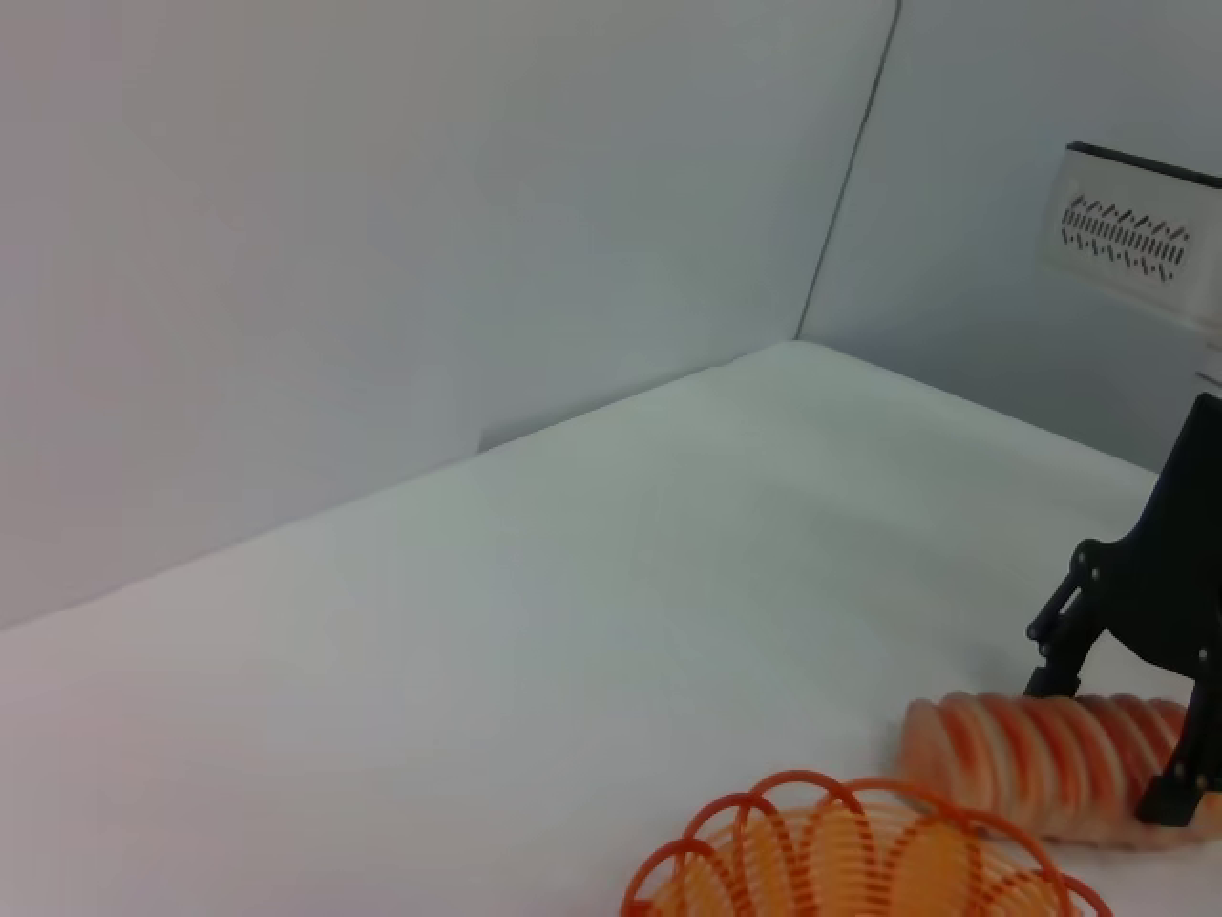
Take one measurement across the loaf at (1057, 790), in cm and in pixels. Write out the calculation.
Real size ≈ 5.1 cm
Edge pixels: (1056, 842), (1060, 699)
Size in the image = √((1060 − 1056)² + (842 − 699)²) = 143 px
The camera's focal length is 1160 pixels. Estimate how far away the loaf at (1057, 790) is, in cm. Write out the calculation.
Depth = focal length × real size / size in the image = 1160 × 5.1 / 143 = 41.4 cm
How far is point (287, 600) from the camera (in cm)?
47.3
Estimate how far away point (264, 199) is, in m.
0.43
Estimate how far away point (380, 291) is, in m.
0.50
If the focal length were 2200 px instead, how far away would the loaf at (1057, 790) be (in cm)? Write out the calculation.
Depth = focal length × real size / size in the image = 2200 × 5.1 / 143 = 78.5 cm
